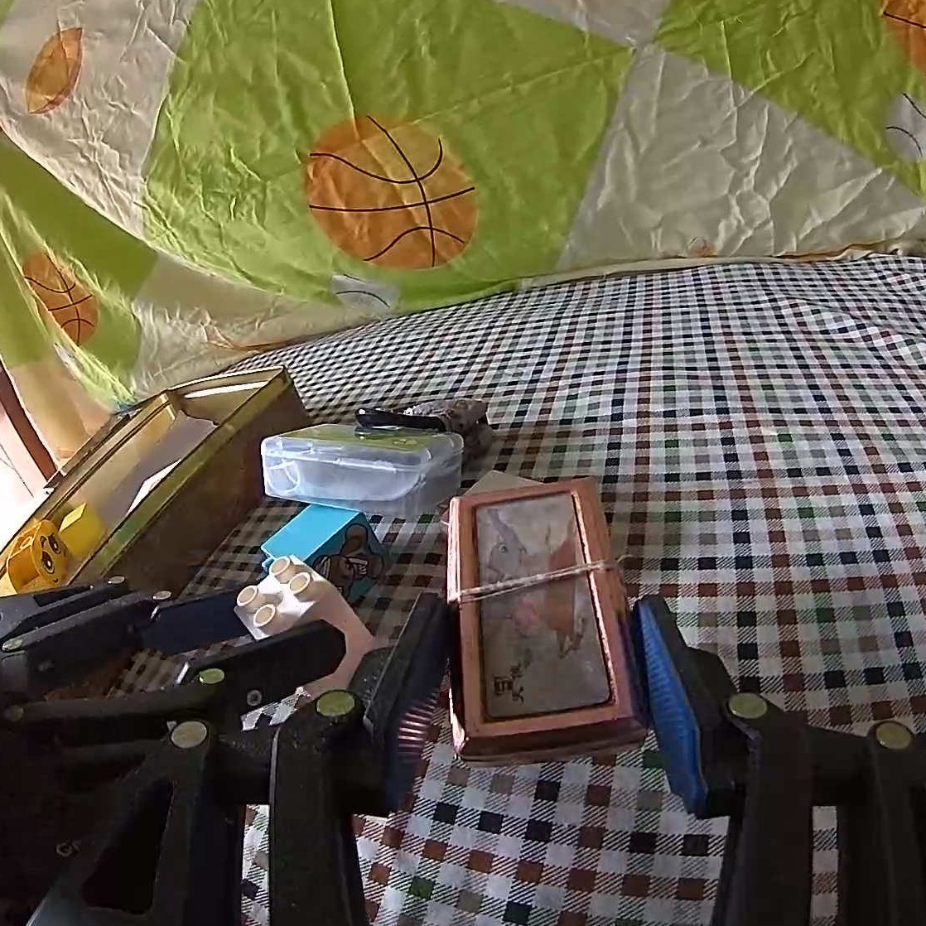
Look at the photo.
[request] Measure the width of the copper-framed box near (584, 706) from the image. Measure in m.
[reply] 0.039 meters
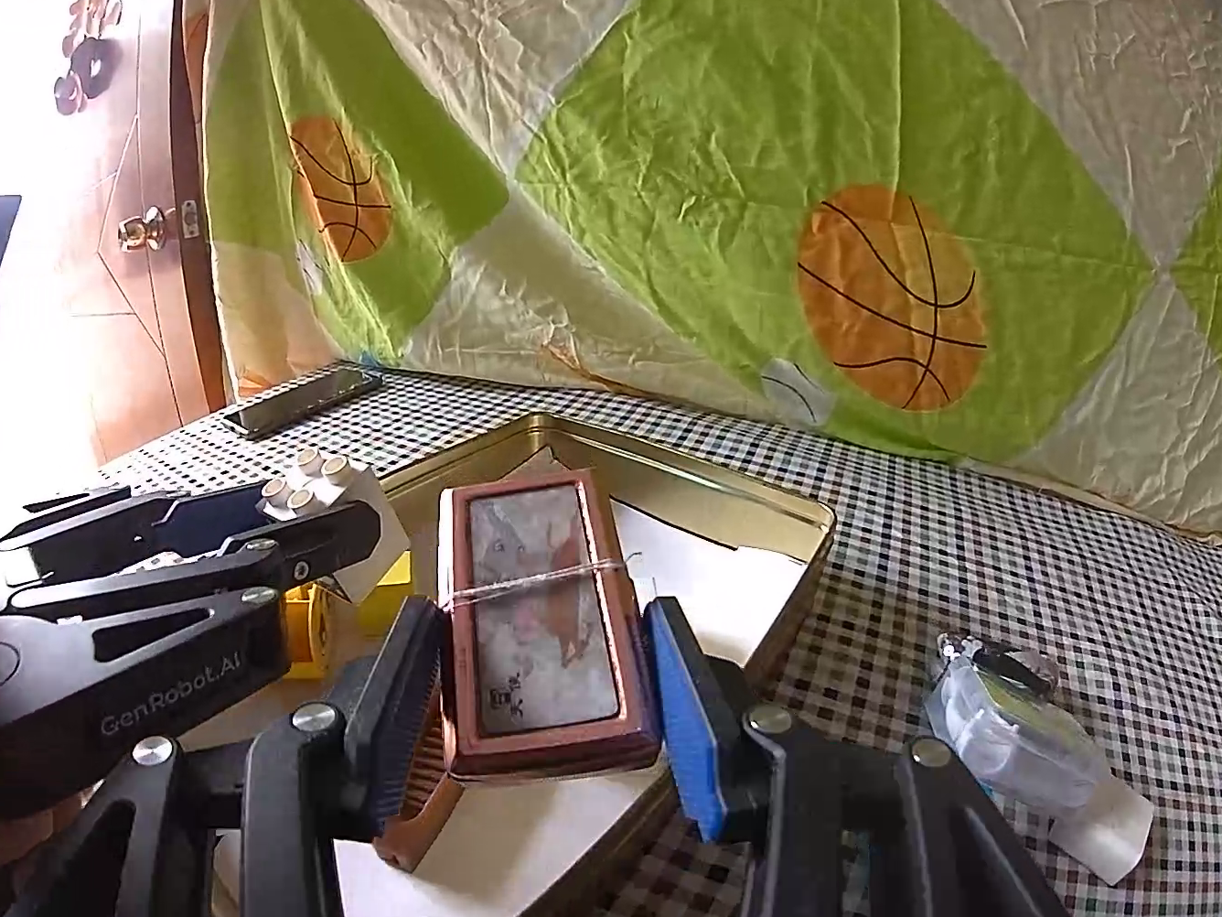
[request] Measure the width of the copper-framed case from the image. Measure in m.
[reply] 0.039 meters
